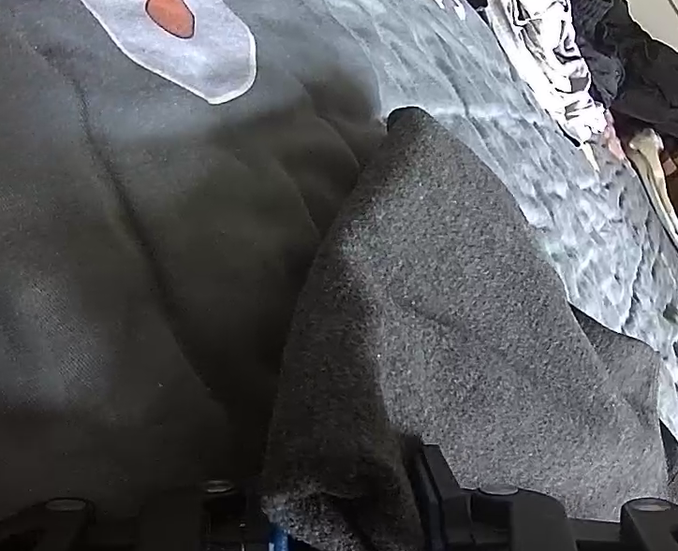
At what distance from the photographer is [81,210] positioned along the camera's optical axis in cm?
12.8

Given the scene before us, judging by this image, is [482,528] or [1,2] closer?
[482,528]

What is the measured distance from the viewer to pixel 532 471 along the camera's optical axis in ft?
0.625

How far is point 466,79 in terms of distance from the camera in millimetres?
429

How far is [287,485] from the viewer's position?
11.1 centimetres

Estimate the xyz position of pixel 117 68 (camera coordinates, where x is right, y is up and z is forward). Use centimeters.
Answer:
(-5.1, 4.8, 15.3)

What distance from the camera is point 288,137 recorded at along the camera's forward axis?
8.02 inches

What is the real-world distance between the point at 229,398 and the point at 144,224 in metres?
0.039

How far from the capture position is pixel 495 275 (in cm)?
20.8

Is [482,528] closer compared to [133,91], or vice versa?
[482,528]

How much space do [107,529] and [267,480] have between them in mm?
30

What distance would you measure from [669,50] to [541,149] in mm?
1050

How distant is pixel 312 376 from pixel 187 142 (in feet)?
0.224

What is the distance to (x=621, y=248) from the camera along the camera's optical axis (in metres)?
0.677

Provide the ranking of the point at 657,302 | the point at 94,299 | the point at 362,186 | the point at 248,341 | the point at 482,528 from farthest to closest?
the point at 657,302 > the point at 362,186 > the point at 248,341 > the point at 94,299 > the point at 482,528

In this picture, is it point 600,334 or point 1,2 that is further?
point 600,334

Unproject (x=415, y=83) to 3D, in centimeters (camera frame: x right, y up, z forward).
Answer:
(3.7, 9.5, 33.7)

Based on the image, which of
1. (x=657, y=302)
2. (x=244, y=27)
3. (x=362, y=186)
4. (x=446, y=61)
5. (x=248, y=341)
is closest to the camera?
(x=248, y=341)

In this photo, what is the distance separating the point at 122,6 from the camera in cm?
16.4

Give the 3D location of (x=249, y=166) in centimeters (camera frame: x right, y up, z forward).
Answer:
(-2.3, 2.8, 18.1)

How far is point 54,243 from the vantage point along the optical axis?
0.392 ft

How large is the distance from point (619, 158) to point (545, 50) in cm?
68.6

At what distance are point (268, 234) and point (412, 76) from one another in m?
0.195
